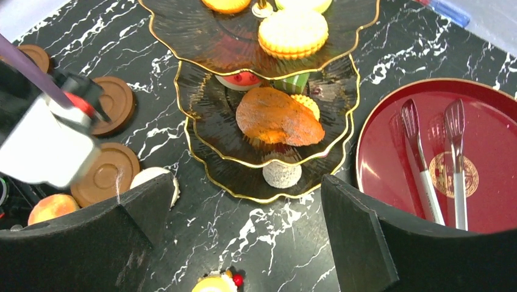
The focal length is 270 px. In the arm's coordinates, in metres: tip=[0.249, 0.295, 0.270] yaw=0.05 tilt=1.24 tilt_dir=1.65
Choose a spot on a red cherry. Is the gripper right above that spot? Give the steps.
Red cherry: at (238, 278)
Going straight down, the gripper lands at: (264, 222)
Gap right in the image ≈ -0.035 m
Gap up in the image ≈ -0.072 m
Image right, in the arm's axes = (cos(yaw), sin(yaw)) = (cos(0.05), sin(0.05)) = (0.999, 0.050)
Image up, in the arm's axes = (-sin(yaw), cos(yaw)) = (-0.050, 0.999)
Move = gap right · image right + gap up · image up = -0.035 · (0.999, 0.050) + (-0.072) · (-0.050, 0.999) = (-0.031, -0.074) m
New position = tip + move = (0.249, 0.295) + (-0.031, -0.074) = (0.218, 0.221) m
Distance to move = √((-0.031)² + (-0.074)²) = 0.080 m
Lined up (within 0.02 m)? 0.080 ≥ 0.02, so no
